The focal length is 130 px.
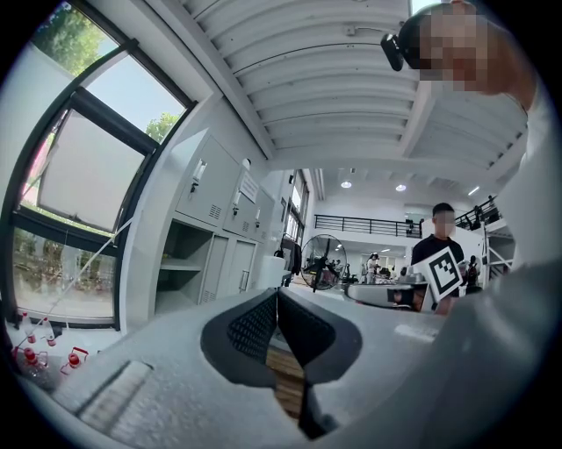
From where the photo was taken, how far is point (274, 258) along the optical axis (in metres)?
1.402

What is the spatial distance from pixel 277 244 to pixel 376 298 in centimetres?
261.0

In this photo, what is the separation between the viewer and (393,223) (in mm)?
4997

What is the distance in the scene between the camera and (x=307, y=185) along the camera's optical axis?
18.815 feet

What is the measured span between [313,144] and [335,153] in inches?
14.72

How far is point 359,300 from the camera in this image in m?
0.167

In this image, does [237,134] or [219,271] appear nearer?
[219,271]

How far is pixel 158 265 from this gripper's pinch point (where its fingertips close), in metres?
0.573

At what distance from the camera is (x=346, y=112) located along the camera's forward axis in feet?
3.710

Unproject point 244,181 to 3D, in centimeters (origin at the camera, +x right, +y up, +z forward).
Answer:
(-23.4, 27.9, 85.9)

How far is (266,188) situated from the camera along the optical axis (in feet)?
6.831

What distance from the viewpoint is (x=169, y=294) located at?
0.585 m

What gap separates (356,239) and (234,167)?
628.4 centimetres

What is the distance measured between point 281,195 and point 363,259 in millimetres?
5136

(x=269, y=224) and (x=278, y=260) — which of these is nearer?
(x=269, y=224)

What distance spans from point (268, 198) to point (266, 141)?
3.486 feet

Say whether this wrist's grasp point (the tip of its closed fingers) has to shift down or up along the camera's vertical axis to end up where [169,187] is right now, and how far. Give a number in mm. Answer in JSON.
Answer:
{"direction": "up", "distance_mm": 217}

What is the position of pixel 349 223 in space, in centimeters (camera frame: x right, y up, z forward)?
(331.0, -0.6, 586.2)

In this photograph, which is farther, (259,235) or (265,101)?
(265,101)

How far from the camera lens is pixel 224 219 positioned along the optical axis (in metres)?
0.734

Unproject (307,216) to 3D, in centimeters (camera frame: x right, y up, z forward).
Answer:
(129.3, 31.4, 591.5)

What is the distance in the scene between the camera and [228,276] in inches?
24.09

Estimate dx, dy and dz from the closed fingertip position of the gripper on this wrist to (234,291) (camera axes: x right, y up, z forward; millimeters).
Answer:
(-232, -288, 488)

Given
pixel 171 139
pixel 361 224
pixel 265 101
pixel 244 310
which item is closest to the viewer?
pixel 244 310

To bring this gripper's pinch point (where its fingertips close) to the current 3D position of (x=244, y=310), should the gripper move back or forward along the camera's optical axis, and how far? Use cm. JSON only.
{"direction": "back", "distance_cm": 3.9}

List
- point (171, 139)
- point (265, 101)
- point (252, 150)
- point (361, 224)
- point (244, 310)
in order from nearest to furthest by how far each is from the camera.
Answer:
point (244, 310) < point (171, 139) < point (265, 101) < point (252, 150) < point (361, 224)

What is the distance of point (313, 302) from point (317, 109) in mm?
1806
